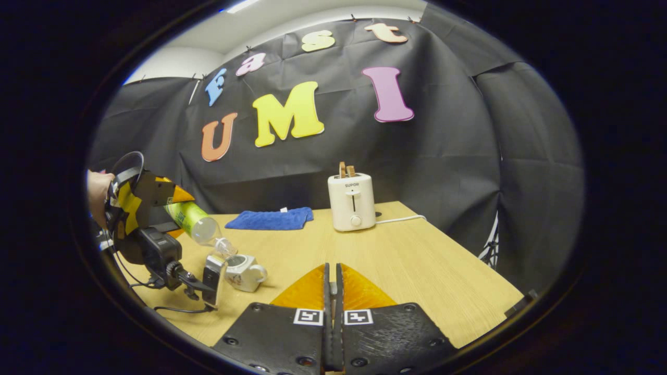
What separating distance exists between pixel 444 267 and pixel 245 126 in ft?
3.271

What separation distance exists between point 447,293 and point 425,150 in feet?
1.880

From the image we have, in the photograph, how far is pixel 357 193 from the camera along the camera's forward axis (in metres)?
0.424

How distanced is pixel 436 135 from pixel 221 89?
133.8cm

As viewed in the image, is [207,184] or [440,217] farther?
[207,184]

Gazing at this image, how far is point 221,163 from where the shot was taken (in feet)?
2.480

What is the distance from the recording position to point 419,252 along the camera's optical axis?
286 mm

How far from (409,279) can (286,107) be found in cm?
82.8

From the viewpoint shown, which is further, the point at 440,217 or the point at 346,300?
the point at 440,217

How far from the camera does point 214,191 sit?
0.791 metres

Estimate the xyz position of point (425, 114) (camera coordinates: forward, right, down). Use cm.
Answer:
(51.6, 35.9, -34.9)

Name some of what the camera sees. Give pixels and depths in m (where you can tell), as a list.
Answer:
- teapot [245,272]: 0.199 m
- white toaster [351,202]: 0.436 m
- bottle [195,221]
- wooden table [417,260]: 0.260 m
- blue cloth [271,219]: 0.594 m

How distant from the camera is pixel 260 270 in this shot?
21.4cm

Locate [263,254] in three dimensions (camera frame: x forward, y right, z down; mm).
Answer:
(352, -174, 171)

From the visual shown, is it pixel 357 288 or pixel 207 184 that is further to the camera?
pixel 207 184

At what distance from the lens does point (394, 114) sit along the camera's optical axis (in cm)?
53.3

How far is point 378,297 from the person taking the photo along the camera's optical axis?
0.083 meters

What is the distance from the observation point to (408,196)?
64.7cm
